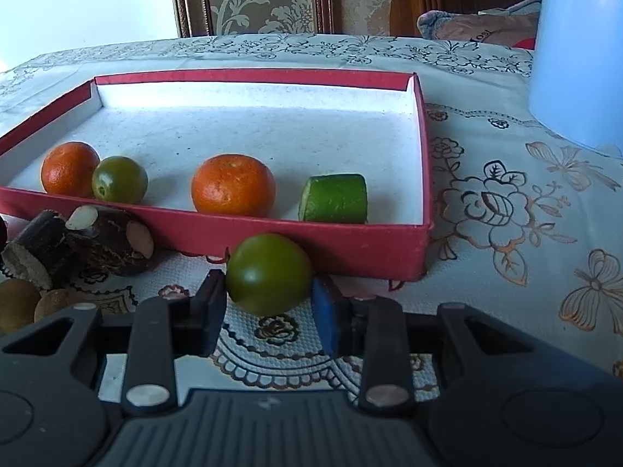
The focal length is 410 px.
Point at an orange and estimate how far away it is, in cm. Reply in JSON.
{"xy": [232, 185], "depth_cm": 20.4}
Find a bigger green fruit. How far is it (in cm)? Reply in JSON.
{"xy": [269, 276], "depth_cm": 13.4}
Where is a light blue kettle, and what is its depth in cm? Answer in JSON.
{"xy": [609, 69], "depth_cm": 22.5}
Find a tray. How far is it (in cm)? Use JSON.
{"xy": [305, 123], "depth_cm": 31.6}
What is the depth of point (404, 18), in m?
1.09
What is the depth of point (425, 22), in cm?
100.3
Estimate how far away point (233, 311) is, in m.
0.17
